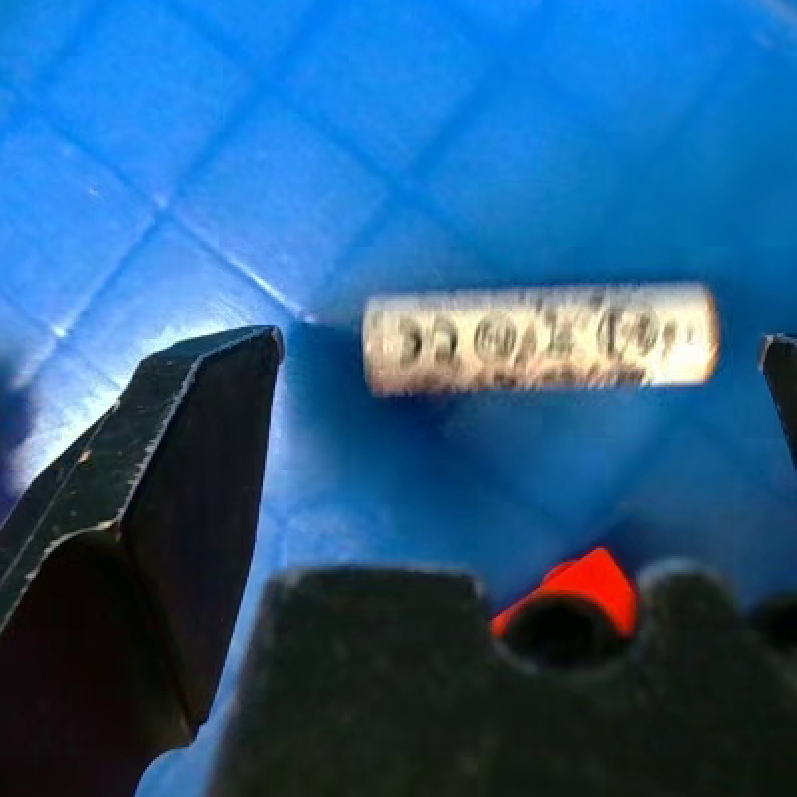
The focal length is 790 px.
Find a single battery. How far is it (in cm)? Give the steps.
Position in the image: (538, 339)
Edge pixels: (361, 345), (720, 332)
Apparent size = √((720 - 361)² + (345 - 332)²) = 359 px
True size ≈ 4.7 cm
Distance = focal length × true size / apparent size = 790 × 4.7 / 359 = 10.3 cm
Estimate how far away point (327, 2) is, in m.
0.111
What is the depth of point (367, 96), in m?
0.111
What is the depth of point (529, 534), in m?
0.109
